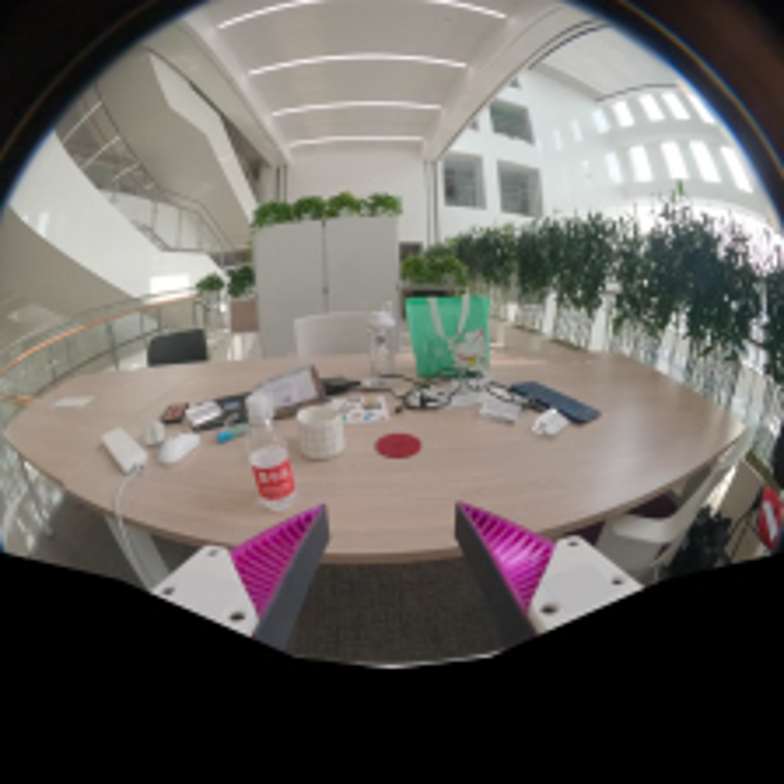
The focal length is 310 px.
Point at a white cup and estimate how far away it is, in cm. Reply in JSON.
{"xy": [323, 435], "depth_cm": 53.3}
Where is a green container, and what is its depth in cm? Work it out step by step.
Pixel: (449, 337)
Edges: (412, 338), (489, 333)
Size in the image = √((489 − 412)² + (338 − 333)²) = 77 px
Actual size ≈ 24.3 cm
Depth = focal length × actual size ÷ size in the image = 310 × 24.3 ÷ 77 = 97.8 cm
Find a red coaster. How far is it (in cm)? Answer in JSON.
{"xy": [397, 446], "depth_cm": 59.8}
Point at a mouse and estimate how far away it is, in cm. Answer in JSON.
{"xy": [173, 449], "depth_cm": 50.1}
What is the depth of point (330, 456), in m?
0.551
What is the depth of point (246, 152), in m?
4.978
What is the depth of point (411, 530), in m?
0.390
